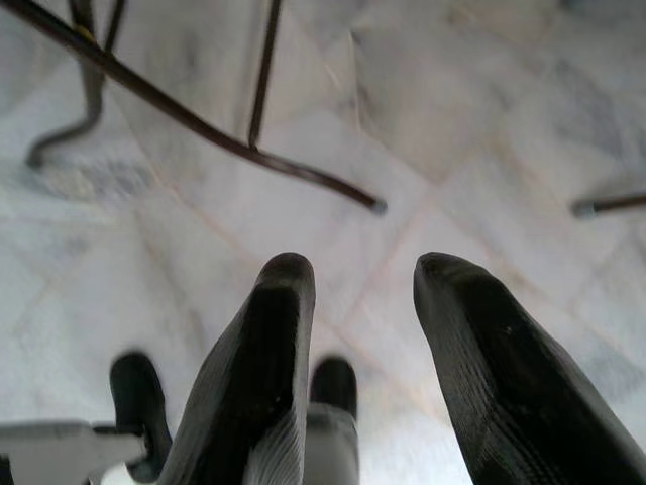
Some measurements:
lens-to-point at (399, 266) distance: 668 millimeters
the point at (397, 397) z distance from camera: 622 millimeters
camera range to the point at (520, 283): 657 millimeters
